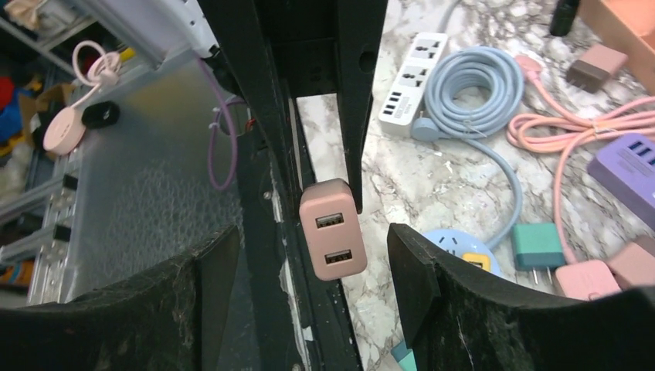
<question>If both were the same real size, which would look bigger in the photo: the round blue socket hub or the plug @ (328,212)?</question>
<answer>the plug</answer>
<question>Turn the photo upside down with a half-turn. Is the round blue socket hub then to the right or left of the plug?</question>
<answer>left</answer>
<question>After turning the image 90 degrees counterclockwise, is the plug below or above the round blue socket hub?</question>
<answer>below</answer>
